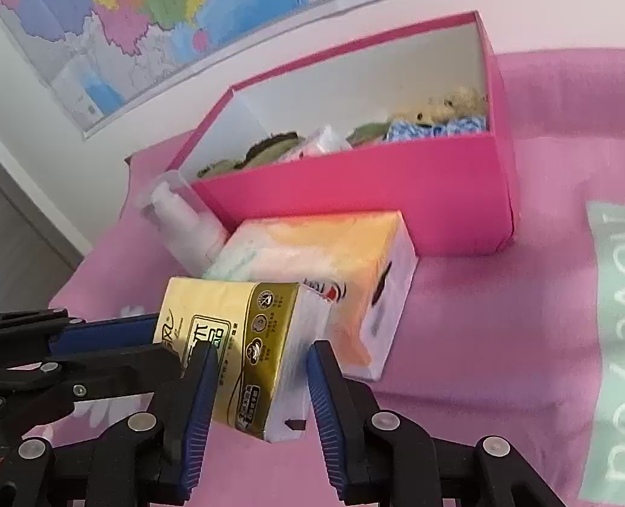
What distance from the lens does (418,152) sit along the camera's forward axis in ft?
0.581

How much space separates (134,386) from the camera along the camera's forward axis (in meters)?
0.117

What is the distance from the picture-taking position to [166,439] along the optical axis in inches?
2.64

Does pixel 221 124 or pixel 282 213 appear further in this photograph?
pixel 221 124

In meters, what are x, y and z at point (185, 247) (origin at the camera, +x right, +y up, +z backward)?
(-0.091, 0.004, -0.258)

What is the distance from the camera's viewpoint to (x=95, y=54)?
0.497 metres

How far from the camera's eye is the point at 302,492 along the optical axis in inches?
6.59

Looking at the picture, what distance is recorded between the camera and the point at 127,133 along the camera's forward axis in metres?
0.646

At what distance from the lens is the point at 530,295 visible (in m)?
0.186

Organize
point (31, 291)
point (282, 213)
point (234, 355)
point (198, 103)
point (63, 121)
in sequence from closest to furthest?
1. point (234, 355)
2. point (282, 213)
3. point (198, 103)
4. point (63, 121)
5. point (31, 291)

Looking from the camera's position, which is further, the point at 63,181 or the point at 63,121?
the point at 63,181

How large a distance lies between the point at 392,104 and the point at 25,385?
1.188 ft

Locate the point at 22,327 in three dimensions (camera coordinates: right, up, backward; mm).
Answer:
(-137, -36, -136)

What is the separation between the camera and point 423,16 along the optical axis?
292 mm

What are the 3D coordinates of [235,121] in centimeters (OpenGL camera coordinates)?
(-8.4, 14.9, -39.3)

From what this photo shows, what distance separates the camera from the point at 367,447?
73mm

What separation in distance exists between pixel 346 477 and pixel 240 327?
0.066 metres

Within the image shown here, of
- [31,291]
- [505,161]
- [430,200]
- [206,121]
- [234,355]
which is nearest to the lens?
[234,355]

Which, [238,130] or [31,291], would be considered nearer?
[238,130]

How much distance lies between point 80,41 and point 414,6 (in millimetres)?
552

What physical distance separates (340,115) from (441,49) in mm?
136

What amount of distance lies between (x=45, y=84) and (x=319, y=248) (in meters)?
0.825

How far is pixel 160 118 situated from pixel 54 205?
1035mm
